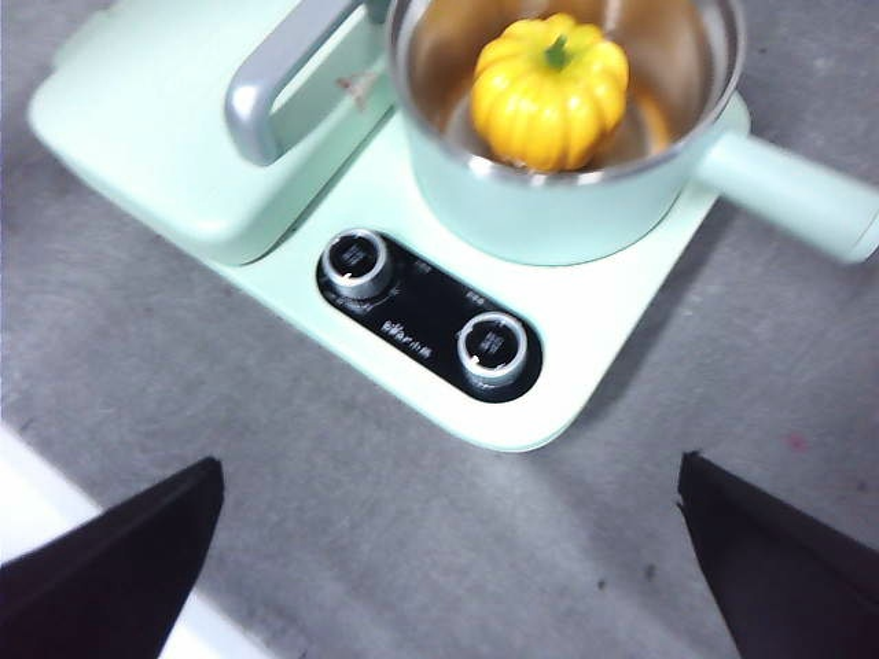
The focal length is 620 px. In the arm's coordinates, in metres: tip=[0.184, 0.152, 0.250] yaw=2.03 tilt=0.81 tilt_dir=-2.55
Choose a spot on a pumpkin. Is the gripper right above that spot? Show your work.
Pumpkin: pixel (550, 91)
Going straight down, the gripper lands at: (507, 560)
Error right in the picture ≈ 0.032 m
Error up in the picture ≈ 0.209 m
Picture right, in the arm's axes = (cos(yaw), sin(yaw)) = (cos(2.03), sin(2.03)) = (-0.443, 0.896)
Picture up, in the arm's axes = (-sin(yaw), cos(yaw)) = (-0.896, -0.443)
Move = error right · picture right + error up · picture up = 0.032 · (-0.443, 0.896) + 0.209 · (-0.896, -0.443) = (-0.201, -0.064) m
Target = tip + move = (0.184, 0.152) + (-0.201, -0.064) = (-0.017, 0.088) m
Distance to move = √((-0.201)² + (-0.064)²) = 0.211 m
Lined up (within 0.02 m)? 0.211 ≥ 0.02, so no
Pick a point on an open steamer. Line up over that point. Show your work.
Open steamer: pixel (577, 192)
Going straight down, the gripper lands at: (507, 560)
Error right in the picture ≈ 0.039 m
Error up in the picture ≈ 0.136 m
Picture right, in the arm's axes = (cos(yaw), sin(yaw)) = (cos(2.03), sin(2.03)) = (-0.443, 0.896)
Picture up, in the arm's axes = (-sin(yaw), cos(yaw)) = (-0.896, -0.443)
Move = error right · picture right + error up · picture up = 0.039 · (-0.443, 0.896) + 0.136 · (-0.896, -0.443) = (-0.139, -0.025) m
Target = tip + move = (0.184, 0.152) + (-0.139, -0.025) = (0.045, 0.127) m
Distance to move = √((-0.139)² + (-0.025)²) = 0.141 m
Lined up already (within 0.02 m)? 0.141 ≥ 0.02, so no
